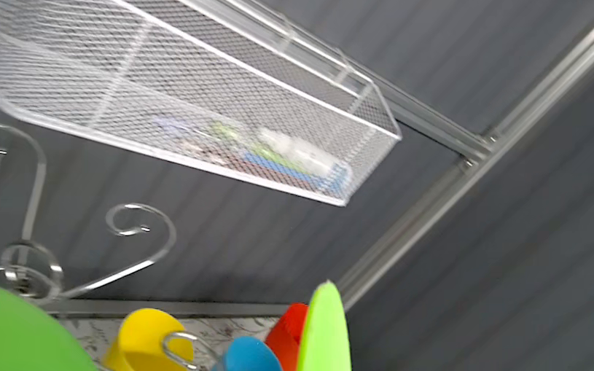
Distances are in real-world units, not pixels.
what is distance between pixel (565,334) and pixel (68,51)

Approximately 781 millimeters.

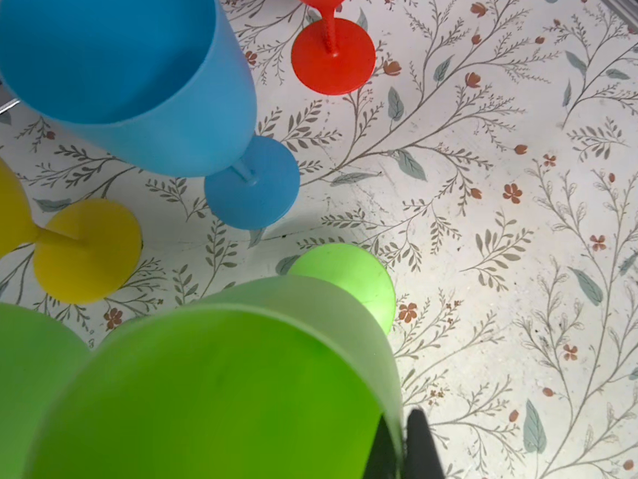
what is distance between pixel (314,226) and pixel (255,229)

Approximately 46 millimeters.

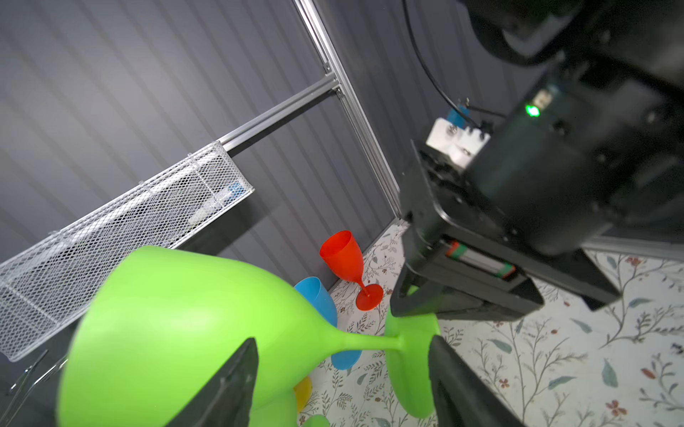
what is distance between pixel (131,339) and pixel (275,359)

Approximately 59 millimeters.

